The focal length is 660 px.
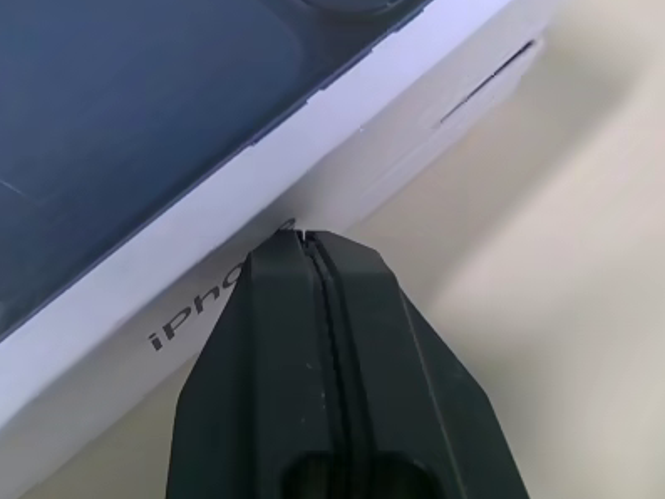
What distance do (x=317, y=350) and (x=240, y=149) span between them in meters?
0.033

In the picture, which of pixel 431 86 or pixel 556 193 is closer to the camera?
pixel 431 86

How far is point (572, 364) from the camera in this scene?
135mm

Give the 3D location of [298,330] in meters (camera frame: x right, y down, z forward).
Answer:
(-0.003, 0.008, 0.068)

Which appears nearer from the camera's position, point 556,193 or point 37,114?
point 37,114

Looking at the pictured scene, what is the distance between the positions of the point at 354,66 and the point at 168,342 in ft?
0.162

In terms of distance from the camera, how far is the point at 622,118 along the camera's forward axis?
159 mm

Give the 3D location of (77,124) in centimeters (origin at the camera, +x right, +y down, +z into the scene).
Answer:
(-3.5, -1.7, 8.7)

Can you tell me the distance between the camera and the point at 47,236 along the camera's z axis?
81mm

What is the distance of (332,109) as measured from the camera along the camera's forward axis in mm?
90

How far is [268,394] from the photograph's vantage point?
0.202 ft

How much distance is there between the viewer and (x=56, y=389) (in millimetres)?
78

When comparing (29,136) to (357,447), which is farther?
(29,136)

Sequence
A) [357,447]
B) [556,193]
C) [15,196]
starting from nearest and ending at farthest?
[357,447] → [15,196] → [556,193]

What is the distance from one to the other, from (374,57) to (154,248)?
41 mm

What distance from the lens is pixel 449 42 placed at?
0.314ft

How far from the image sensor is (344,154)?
0.093 m

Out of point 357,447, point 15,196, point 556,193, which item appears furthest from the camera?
point 556,193

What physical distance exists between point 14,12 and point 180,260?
0.160 feet

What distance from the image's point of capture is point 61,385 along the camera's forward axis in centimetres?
7.8

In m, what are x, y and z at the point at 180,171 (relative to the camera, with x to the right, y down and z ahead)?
(-0.020, -0.010, 0.085)

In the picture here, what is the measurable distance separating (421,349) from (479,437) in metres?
0.011
